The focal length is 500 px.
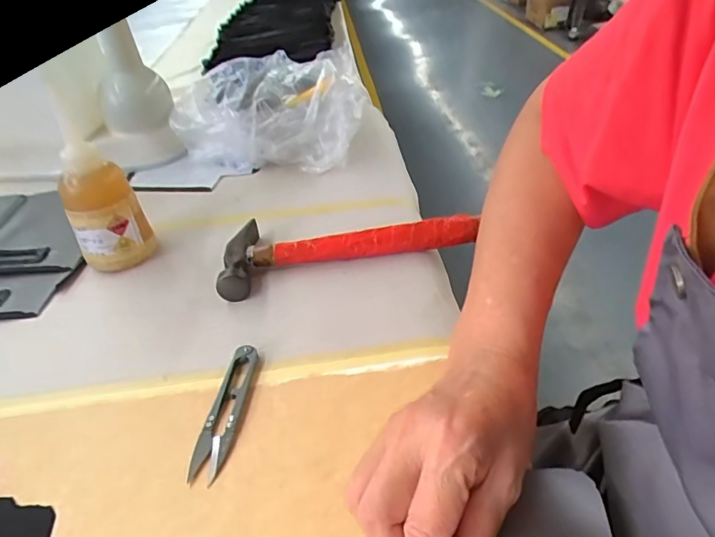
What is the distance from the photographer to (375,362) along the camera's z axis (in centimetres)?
36.7

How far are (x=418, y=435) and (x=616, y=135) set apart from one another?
20.5 centimetres

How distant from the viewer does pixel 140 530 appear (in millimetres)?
283

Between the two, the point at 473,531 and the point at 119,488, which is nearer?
the point at 473,531

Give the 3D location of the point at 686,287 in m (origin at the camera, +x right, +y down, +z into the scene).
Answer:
(0.132, 0.008, 0.202)

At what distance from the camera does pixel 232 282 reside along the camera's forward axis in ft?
1.38

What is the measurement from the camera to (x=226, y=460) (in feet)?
1.03

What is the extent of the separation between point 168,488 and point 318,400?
10.6 centimetres

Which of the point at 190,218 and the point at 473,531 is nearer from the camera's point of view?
the point at 473,531

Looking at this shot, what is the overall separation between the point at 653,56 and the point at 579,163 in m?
0.08

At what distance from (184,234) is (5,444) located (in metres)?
0.25

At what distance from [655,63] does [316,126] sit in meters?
0.38

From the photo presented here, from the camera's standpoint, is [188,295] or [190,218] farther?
[190,218]

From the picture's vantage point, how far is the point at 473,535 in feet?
0.80

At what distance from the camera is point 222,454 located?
1.043 feet

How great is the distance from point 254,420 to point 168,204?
33.9 centimetres

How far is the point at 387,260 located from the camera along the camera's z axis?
461 millimetres

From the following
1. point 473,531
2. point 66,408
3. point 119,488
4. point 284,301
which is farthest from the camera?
point 284,301

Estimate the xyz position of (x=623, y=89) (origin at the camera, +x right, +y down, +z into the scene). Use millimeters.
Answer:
(147, -99, 278)

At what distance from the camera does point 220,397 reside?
0.35 metres

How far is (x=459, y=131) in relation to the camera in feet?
8.32

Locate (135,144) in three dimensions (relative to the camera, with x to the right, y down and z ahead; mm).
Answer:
(-279, -155, 629)

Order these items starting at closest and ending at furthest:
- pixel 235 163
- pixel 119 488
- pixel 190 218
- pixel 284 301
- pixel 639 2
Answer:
1. pixel 639 2
2. pixel 119 488
3. pixel 284 301
4. pixel 190 218
5. pixel 235 163
